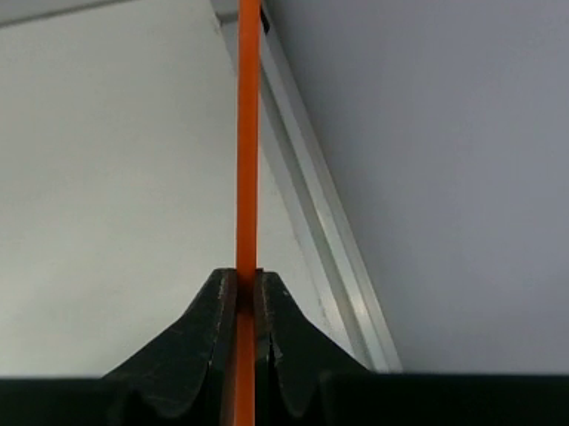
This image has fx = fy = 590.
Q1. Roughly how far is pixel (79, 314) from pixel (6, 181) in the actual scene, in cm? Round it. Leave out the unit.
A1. 9

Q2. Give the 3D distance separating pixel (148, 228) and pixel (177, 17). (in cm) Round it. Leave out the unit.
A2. 15

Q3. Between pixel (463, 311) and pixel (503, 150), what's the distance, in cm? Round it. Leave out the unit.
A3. 10

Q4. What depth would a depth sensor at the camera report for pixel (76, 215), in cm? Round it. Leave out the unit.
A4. 35

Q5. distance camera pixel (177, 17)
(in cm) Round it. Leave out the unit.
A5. 40

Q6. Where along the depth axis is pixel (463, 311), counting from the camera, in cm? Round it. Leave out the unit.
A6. 33

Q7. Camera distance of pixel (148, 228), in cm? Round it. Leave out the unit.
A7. 36

